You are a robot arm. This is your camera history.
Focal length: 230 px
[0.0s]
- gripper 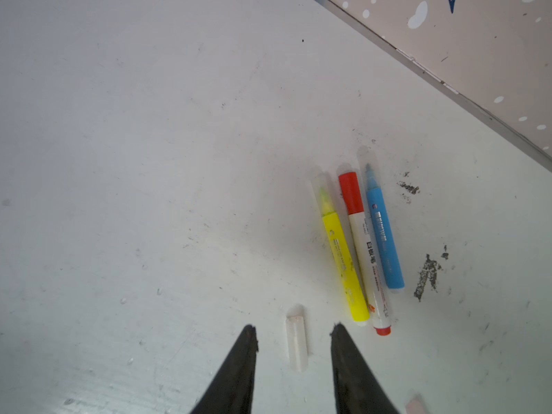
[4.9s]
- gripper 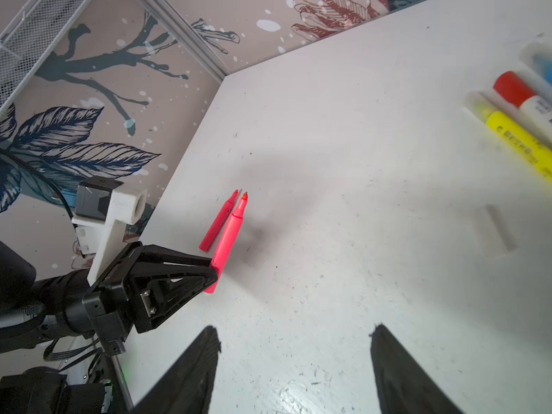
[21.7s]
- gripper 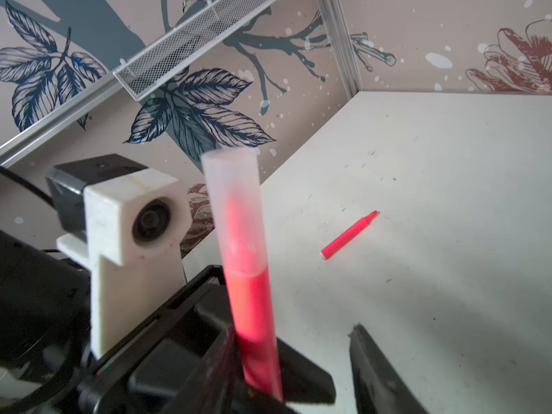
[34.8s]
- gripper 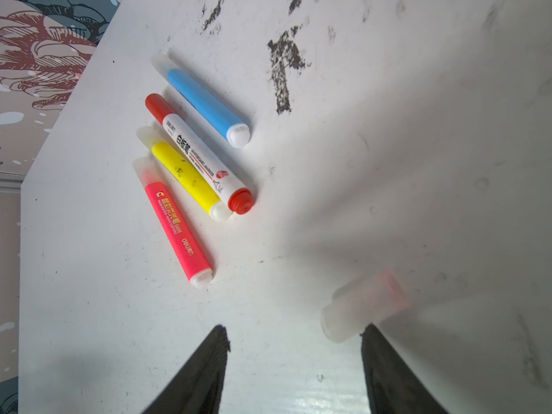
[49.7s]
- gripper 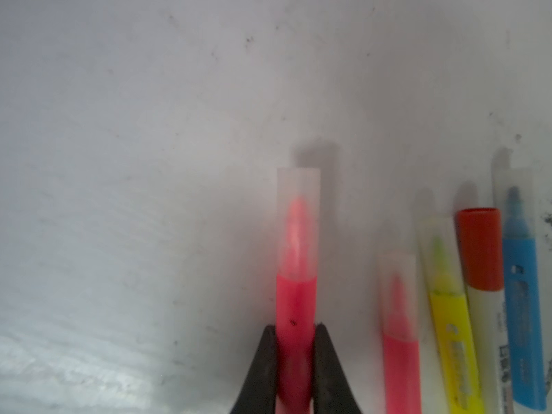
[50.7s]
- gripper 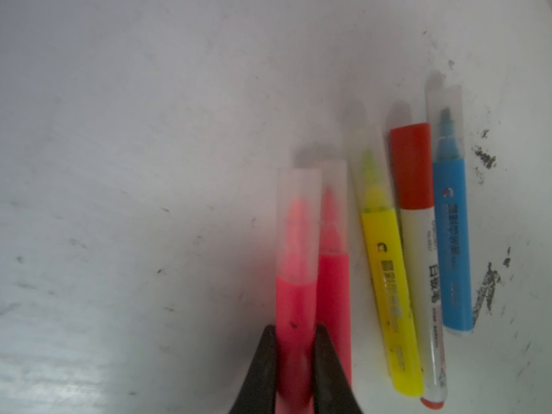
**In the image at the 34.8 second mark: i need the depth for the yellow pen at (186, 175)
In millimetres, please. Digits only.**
169

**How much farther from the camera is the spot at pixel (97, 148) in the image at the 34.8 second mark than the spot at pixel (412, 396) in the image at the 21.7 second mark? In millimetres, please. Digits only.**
266

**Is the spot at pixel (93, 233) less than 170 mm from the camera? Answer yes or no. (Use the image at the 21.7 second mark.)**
yes

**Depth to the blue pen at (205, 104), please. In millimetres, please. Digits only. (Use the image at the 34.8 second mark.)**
159

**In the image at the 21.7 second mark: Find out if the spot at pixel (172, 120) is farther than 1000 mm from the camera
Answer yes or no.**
no

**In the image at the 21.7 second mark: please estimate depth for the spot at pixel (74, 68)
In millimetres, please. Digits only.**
475

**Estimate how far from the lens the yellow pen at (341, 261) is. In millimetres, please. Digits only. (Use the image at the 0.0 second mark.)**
208

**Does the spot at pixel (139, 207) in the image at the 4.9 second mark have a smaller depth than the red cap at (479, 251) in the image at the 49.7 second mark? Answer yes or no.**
no

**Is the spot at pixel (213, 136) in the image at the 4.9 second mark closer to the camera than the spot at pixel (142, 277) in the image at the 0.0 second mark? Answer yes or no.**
no

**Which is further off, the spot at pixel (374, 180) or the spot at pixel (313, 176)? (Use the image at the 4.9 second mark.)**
spot at pixel (313, 176)

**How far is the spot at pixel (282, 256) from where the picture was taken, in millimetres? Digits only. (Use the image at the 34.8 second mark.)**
132

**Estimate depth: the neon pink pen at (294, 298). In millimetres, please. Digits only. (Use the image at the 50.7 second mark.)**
79

